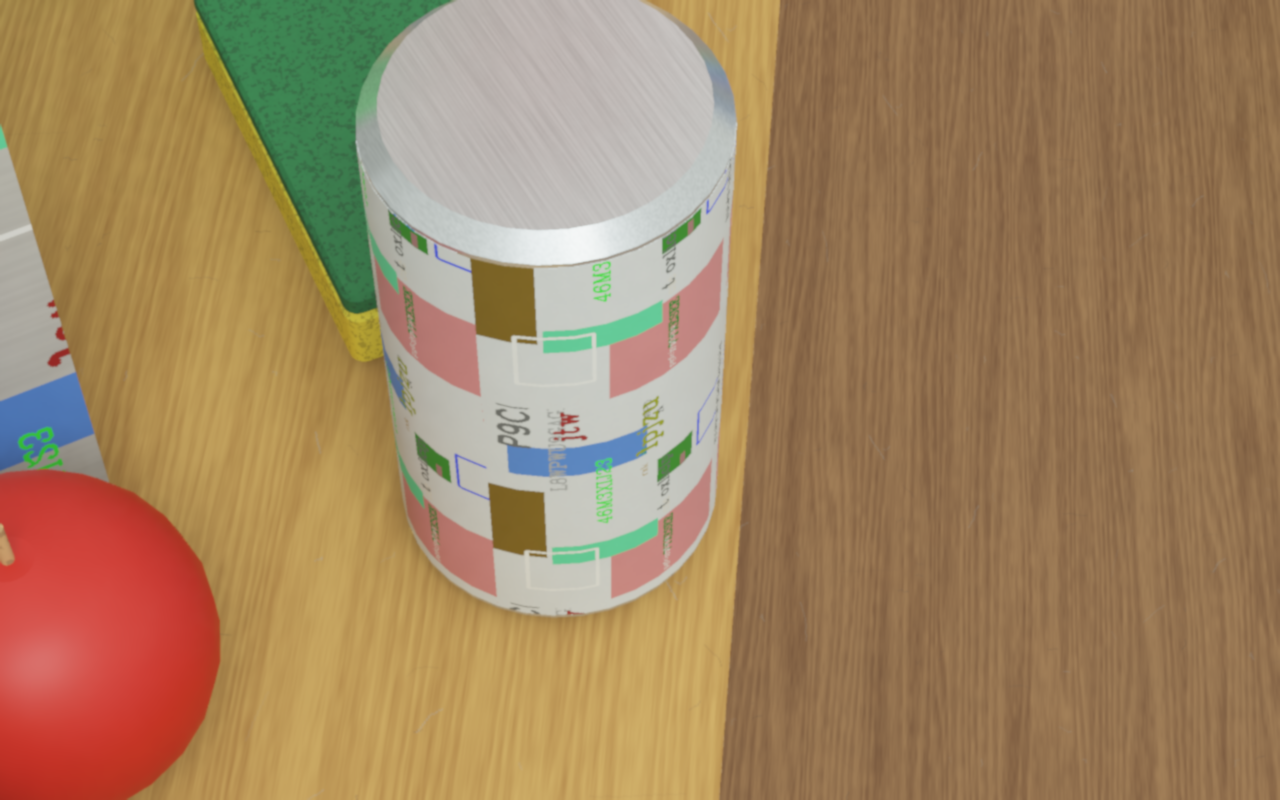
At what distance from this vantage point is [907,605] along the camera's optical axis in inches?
59.27

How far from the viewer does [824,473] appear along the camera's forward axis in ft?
5.125

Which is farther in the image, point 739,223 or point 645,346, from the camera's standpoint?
point 739,223

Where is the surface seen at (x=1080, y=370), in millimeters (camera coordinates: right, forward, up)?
(288, 1611, 19)

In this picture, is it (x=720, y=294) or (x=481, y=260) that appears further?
(x=720, y=294)

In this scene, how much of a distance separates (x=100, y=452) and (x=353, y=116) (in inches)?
3.70

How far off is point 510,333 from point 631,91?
0.047 m

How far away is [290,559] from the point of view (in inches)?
20.18

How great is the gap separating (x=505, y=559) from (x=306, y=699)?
5.0 cm

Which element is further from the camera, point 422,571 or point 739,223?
point 739,223

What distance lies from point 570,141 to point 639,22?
3.0 centimetres

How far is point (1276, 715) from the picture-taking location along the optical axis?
146.3 centimetres

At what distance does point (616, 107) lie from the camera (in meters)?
0.423

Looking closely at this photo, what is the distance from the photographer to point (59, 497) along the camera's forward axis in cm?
45.2

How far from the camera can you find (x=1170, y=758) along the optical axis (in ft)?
4.743

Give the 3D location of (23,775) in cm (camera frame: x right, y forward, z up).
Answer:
(-11.0, 43.9, -6.7)

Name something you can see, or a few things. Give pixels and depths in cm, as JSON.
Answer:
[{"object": "can", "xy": [551, 291], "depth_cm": 41.3}]

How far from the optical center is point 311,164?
54.4cm
